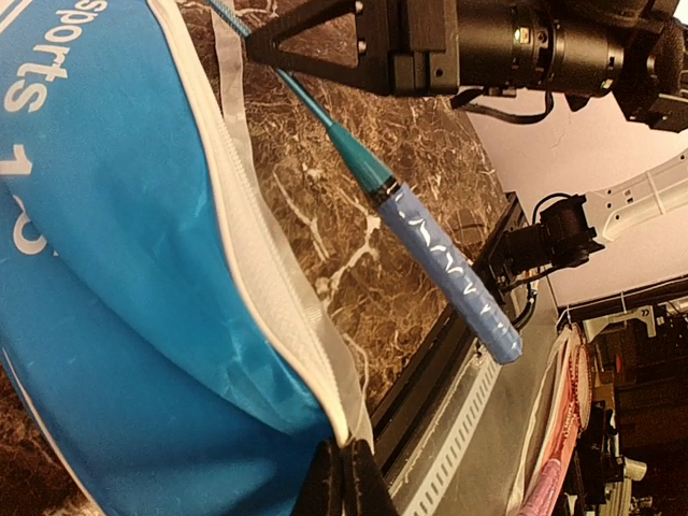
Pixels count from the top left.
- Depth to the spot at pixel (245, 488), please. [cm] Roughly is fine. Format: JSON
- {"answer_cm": 10}
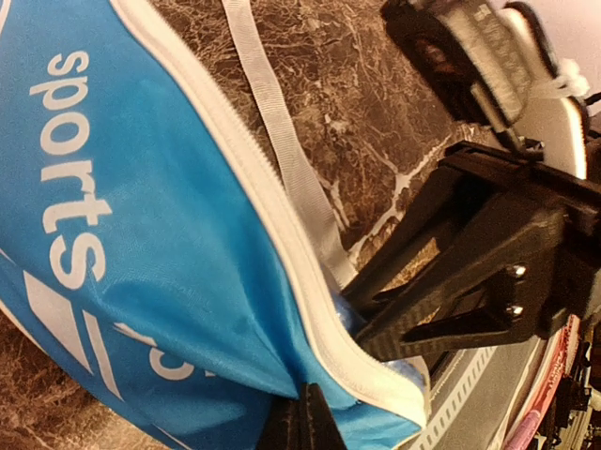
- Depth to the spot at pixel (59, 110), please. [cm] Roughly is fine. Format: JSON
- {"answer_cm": 9}
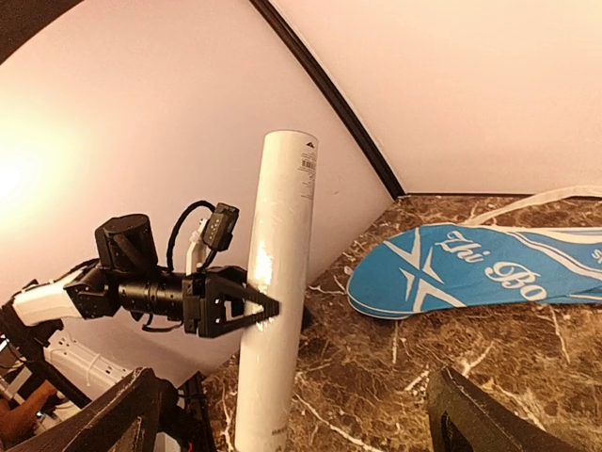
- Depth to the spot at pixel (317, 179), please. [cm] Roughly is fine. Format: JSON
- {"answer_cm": 82}
